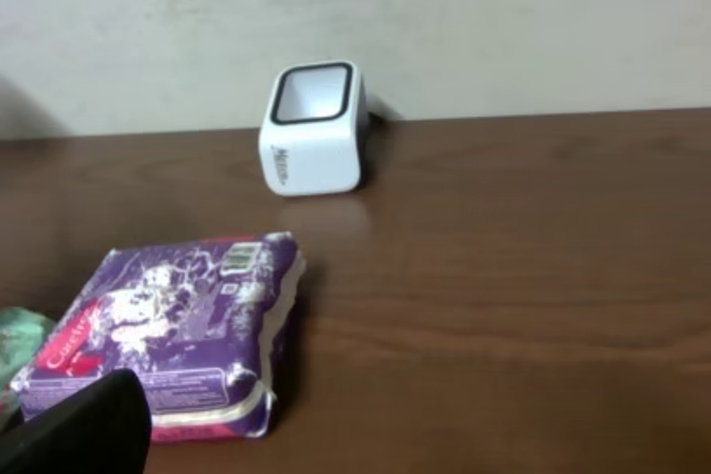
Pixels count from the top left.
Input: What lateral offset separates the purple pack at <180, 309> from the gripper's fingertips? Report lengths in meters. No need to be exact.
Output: 0.13 m left, approximately.
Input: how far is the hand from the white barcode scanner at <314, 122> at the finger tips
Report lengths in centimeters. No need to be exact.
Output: 42 cm away.
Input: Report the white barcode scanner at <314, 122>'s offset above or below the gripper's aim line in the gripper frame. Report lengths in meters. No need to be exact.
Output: The gripper should go 0.07 m down.
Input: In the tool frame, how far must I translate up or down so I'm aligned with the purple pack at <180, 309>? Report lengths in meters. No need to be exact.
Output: Move 0.11 m down.
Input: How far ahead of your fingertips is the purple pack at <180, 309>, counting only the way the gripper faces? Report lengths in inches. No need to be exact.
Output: 7 in along the approach axis.
